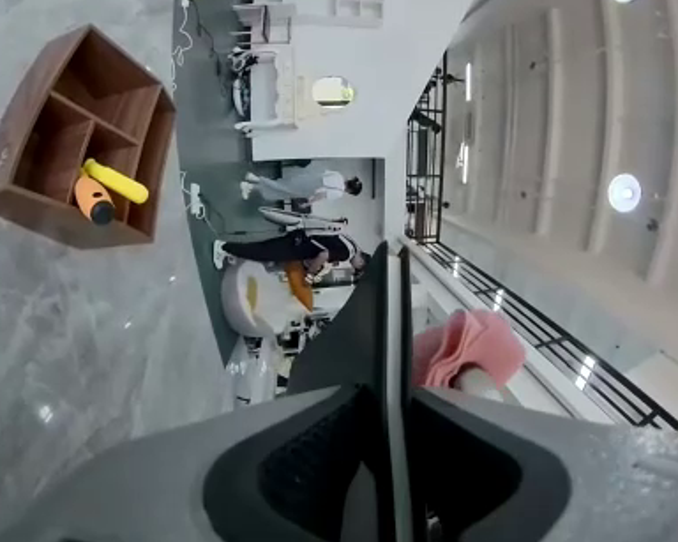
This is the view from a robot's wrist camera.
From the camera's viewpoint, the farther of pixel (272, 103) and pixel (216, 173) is pixel (272, 103).
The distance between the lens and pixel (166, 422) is 0.4 m.
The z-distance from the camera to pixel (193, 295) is 0.6 m.
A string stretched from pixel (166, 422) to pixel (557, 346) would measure 3.4 m.
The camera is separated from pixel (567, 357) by 2.2 m.
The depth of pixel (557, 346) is 2.4 m.
